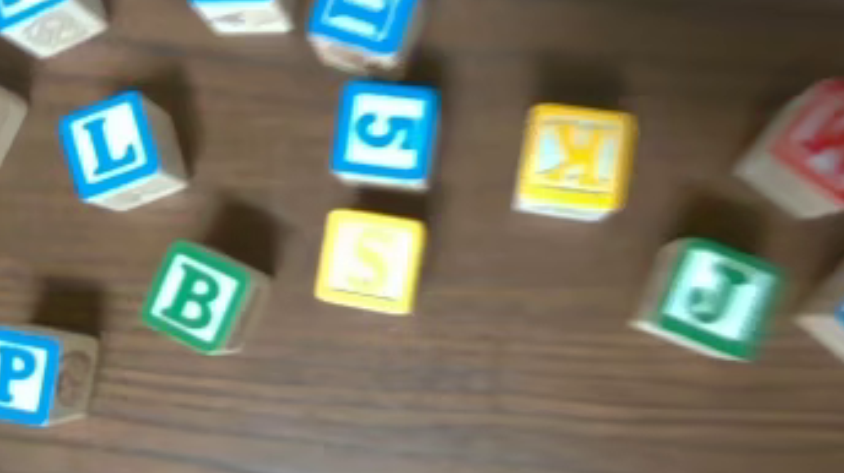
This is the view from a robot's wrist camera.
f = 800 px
Quick one: depth of the yellow-faced cube seen at 371,253? Round it. Write numbers in words.
=> ten inches
2.7 inches: is the yellow-faced cube seen at 371,253 wider than that? (Y/N)
=> N
